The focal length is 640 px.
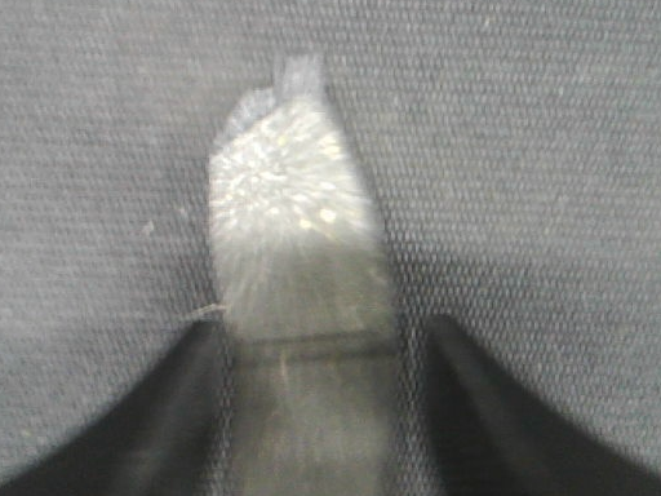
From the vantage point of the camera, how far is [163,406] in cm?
8.4

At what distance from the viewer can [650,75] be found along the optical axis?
136 millimetres

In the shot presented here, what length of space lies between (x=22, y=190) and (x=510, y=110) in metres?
0.102

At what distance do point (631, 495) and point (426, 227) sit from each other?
0.077 metres

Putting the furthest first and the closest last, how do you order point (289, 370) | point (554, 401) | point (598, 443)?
point (554, 401) → point (289, 370) → point (598, 443)

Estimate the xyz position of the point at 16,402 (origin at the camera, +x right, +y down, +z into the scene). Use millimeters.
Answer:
(-65, 32, 135)

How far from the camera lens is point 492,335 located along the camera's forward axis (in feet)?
0.468

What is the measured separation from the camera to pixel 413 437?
134mm

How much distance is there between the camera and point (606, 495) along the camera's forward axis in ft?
0.227

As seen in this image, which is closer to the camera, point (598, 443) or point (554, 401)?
point (598, 443)

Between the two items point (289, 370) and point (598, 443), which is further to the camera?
point (289, 370)

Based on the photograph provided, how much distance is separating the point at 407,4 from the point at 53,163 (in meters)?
0.079

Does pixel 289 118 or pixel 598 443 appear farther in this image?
pixel 289 118

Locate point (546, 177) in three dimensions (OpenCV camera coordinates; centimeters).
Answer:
(4.6, -1.5, 13.7)

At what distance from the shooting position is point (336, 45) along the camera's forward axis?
128 mm

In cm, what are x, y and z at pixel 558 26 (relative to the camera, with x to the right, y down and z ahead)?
(4.8, -4.7, 13.3)

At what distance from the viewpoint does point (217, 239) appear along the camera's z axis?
11.8cm

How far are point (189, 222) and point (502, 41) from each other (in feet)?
0.249

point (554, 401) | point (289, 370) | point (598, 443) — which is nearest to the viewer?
point (598, 443)

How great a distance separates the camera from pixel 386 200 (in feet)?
0.445

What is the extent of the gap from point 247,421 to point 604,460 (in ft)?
0.233

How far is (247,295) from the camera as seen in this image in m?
0.116

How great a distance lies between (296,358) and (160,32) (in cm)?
7.0
